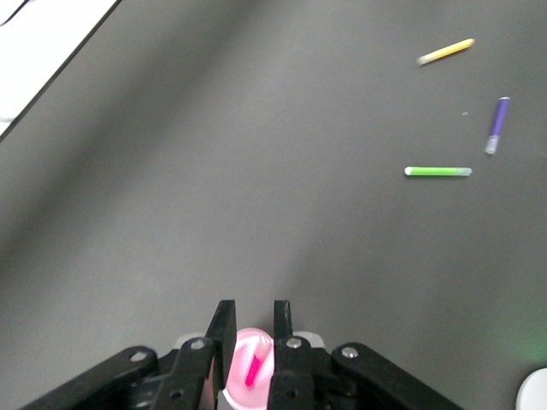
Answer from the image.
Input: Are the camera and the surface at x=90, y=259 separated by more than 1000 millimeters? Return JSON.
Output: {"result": false}
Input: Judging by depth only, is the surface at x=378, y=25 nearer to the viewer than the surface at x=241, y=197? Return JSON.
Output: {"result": false}
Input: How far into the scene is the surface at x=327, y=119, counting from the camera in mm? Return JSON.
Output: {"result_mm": 615}
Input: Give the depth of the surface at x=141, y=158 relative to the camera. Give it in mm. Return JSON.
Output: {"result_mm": 548}
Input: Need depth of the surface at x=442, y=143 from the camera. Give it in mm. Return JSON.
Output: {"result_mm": 641}
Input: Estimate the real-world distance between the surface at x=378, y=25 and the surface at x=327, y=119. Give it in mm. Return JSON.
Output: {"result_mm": 249}
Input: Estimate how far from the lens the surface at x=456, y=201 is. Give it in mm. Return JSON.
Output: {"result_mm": 620}
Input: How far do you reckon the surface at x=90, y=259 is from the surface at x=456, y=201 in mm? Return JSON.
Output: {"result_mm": 642}
